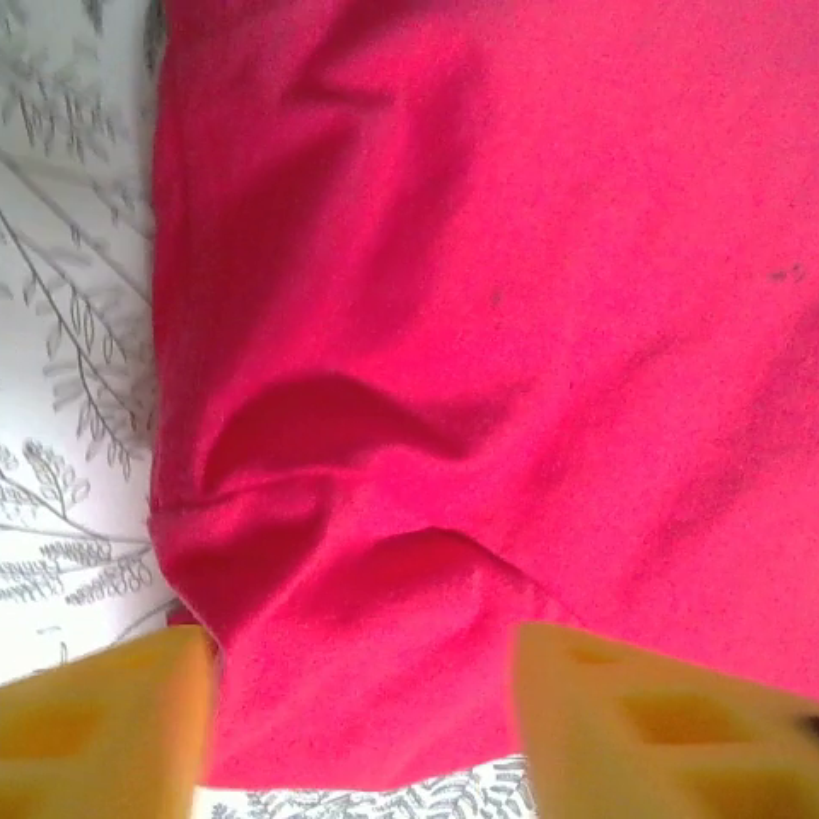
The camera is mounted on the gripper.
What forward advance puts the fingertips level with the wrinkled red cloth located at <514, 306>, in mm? Approximately 117 millimetres.
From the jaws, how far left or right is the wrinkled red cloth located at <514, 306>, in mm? 46 millimetres to the right.
